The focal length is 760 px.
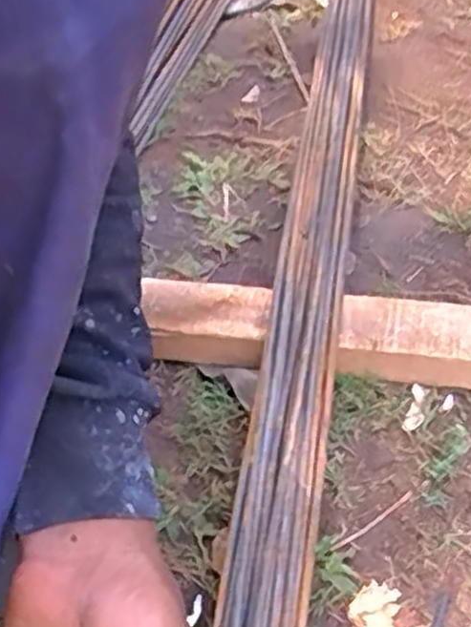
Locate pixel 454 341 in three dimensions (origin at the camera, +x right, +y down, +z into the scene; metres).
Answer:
(0.161, 0.022, 0.551)

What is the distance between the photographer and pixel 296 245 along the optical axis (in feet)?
2.007

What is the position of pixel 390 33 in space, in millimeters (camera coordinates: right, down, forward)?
(181, -316, 925)

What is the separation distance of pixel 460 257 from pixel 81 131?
523 mm

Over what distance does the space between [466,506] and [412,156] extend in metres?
0.387

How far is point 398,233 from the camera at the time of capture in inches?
27.27

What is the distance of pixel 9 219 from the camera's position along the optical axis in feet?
0.731

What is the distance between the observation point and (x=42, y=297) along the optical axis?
22.6 cm

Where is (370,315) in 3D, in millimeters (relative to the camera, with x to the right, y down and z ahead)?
(102, 3, 574)

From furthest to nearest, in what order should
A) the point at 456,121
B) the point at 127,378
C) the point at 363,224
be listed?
the point at 456,121 → the point at 363,224 → the point at 127,378

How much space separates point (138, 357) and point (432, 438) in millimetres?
250

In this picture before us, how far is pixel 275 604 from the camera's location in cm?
39.7

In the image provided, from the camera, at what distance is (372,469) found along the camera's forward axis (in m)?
0.527

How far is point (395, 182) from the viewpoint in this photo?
28.55 inches

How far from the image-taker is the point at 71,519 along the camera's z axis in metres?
0.327

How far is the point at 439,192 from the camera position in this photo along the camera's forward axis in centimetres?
71.6

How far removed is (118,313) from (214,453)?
7.70 inches

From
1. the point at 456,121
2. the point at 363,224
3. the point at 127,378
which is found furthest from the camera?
the point at 456,121

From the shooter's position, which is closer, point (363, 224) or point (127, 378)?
point (127, 378)

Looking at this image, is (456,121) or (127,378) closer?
(127,378)

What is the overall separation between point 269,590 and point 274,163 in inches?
18.17

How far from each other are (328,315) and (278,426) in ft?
0.337
